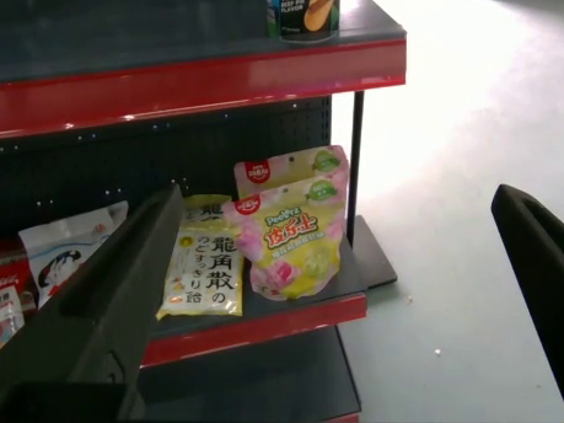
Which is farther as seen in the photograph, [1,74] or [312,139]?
[312,139]

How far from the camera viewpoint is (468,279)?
134.5 cm

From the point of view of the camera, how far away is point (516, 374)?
113.7 centimetres

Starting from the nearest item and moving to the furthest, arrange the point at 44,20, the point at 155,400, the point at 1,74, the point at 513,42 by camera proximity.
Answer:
1. the point at 1,74
2. the point at 44,20
3. the point at 155,400
4. the point at 513,42

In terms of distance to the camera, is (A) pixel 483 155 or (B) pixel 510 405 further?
(A) pixel 483 155

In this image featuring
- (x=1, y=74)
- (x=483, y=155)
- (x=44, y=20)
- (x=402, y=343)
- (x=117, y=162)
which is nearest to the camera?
(x=1, y=74)

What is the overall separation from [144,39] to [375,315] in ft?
3.633

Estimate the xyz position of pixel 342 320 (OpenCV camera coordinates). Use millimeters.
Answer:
(103, 183, 668)

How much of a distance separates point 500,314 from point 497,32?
2036 millimetres

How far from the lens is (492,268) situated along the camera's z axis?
4.498 feet

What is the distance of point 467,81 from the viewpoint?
6.994 feet

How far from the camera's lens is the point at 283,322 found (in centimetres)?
64.8

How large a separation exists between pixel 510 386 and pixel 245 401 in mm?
766

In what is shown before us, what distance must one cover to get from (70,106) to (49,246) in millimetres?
451

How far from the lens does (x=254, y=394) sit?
37.33 inches

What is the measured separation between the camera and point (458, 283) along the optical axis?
133.9 centimetres

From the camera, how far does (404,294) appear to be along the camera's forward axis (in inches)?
51.84

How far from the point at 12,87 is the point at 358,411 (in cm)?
90.0

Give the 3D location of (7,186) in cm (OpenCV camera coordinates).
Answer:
(-47.9, -4.4, 73.5)

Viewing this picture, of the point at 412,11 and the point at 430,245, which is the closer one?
the point at 430,245

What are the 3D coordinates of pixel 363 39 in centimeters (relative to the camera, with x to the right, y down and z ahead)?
(7.1, -14.8, 34.5)

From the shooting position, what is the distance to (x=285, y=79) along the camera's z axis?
0.347 metres

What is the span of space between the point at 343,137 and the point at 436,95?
1.965 feet
